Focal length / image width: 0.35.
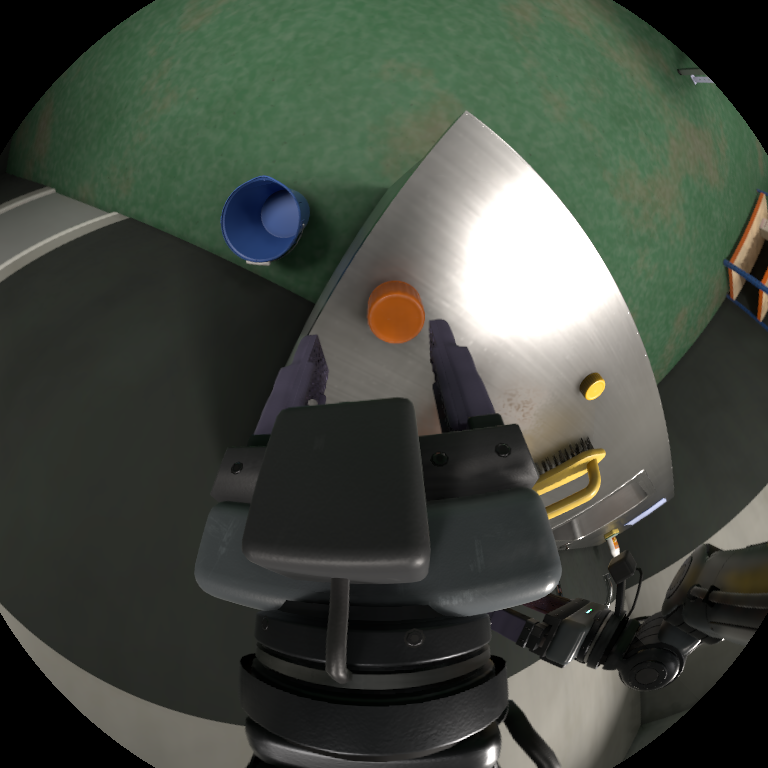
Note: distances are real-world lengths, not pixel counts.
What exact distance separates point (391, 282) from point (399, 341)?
4.2cm

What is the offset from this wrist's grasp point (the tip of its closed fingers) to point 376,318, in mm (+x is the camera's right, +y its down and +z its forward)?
(0, -21, 16)

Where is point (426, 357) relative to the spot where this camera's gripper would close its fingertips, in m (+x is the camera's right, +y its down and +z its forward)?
(0.040, 0.000, 0.065)

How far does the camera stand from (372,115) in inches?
24.46

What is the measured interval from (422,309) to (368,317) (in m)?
0.04

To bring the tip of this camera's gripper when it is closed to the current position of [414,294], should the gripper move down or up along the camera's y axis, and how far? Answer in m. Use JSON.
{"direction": "up", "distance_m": 0.037}

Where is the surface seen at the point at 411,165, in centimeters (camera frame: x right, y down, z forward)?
(10.1, -80.1, 75.8)

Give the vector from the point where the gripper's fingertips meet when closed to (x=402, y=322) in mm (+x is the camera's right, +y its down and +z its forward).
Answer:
(17, -19, 18)

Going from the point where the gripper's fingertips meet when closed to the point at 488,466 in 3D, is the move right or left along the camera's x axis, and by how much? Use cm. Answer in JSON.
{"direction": "right", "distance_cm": 3.2}

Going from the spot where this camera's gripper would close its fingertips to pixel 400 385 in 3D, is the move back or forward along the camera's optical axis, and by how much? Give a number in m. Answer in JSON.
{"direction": "forward", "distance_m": 0.085}

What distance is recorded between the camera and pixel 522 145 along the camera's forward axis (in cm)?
65.6

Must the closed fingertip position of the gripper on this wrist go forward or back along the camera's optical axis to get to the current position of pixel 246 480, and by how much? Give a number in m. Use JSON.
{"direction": "back", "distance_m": 0.088}

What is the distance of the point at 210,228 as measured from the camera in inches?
33.66

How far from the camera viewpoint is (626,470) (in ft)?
1.36

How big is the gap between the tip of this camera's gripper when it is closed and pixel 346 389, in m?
0.10

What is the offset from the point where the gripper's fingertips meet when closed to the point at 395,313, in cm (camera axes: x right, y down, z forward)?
(1.2, -2.4, 1.4)

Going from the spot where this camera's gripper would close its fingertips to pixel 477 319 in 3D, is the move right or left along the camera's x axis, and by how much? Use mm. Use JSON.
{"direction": "right", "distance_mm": 78}

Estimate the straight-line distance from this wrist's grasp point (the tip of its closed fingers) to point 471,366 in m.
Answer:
0.07

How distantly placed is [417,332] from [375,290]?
0.137ft

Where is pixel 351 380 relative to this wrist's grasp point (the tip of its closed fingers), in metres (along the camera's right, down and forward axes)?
(-0.024, 0.019, 0.080)
